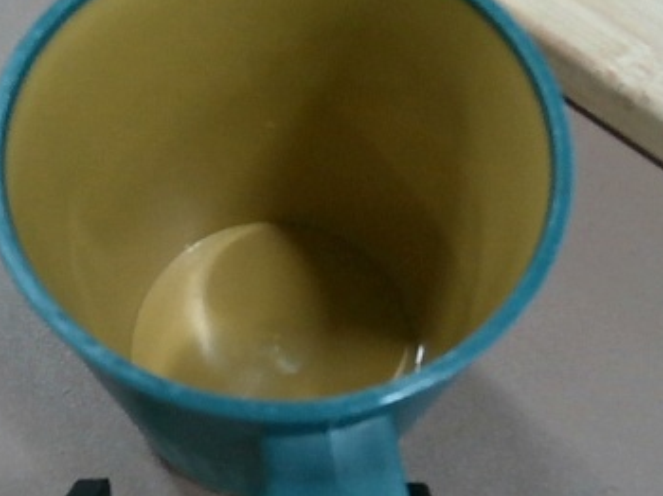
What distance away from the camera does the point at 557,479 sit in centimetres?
17.9

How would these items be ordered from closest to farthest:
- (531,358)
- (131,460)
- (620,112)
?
(131,460) < (531,358) < (620,112)

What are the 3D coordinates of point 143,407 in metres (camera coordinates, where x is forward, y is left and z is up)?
(0.100, 0.026, -0.022)

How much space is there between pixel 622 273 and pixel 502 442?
0.201 ft

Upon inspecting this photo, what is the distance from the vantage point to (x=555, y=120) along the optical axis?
0.112 meters

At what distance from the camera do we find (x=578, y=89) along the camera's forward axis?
228 millimetres

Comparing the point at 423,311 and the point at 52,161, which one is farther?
the point at 423,311

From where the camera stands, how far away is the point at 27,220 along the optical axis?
10.6 cm

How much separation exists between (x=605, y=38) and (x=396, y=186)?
10.0 centimetres

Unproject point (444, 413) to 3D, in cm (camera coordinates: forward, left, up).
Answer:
(18.4, -2.8, -4.2)

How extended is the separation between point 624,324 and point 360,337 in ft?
0.236

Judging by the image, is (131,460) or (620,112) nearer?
(131,460)

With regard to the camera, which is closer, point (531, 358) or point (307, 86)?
point (307, 86)

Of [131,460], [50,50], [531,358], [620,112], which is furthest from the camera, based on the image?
[620,112]

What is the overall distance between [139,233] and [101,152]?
0.035 m

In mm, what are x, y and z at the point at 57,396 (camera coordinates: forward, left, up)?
(179, 68, -37)

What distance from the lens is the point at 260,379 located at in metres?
0.181

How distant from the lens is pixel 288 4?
0.433 ft

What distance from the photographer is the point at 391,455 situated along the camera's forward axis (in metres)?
0.095

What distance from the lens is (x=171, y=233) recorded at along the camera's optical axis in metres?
0.181

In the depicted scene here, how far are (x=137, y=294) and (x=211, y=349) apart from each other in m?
0.023

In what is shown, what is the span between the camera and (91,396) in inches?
7.06

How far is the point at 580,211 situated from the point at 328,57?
105 mm
